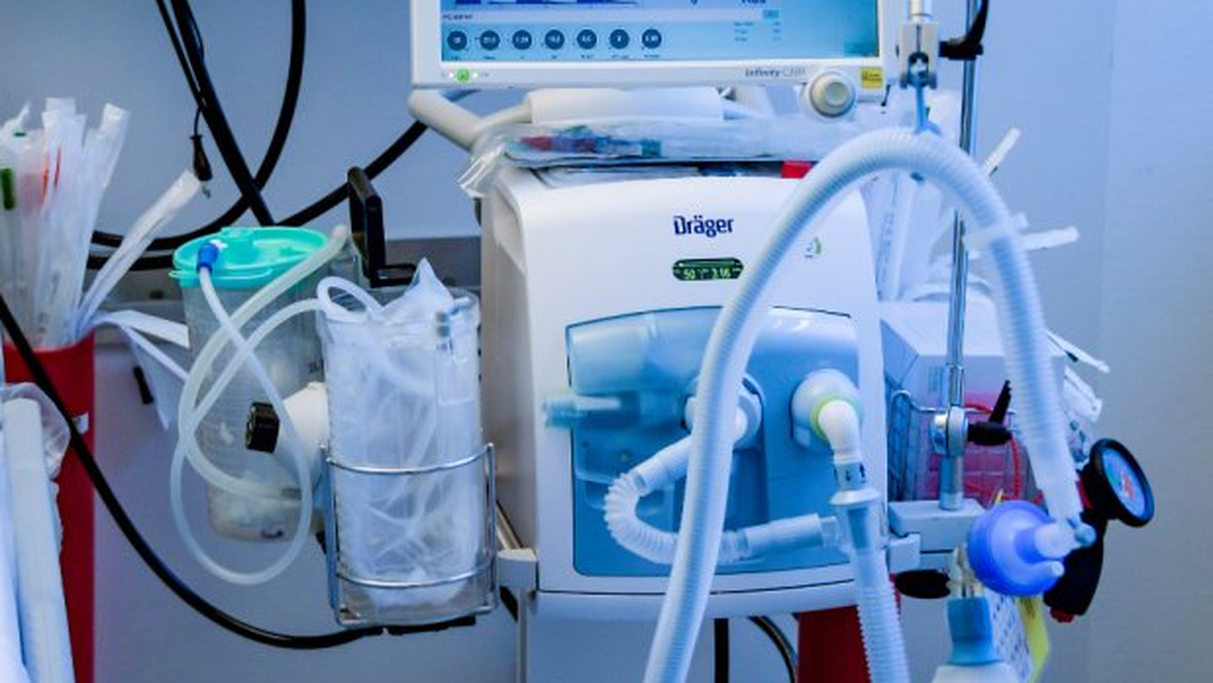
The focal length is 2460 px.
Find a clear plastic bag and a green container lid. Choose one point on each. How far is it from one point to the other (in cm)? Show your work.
Clear plastic bag: at (405, 452), depth ≈ 192.1 cm
Green container lid: at (248, 256), depth ≈ 207.8 cm
Offset in the image plane ≈ 19.4 cm
Depth offset = 207.8 - 192.1 = 15.7 cm
Distance = √(offset in the image plane² + depth offset²) = √(19.4² + 15.7²) = 25.0 cm
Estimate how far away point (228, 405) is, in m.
2.06
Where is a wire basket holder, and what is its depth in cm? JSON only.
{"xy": [399, 589], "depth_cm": 191.9}
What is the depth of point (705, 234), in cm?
197.2
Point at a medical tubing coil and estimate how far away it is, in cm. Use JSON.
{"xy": [267, 385], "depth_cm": 196.4}
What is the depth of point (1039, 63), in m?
2.65
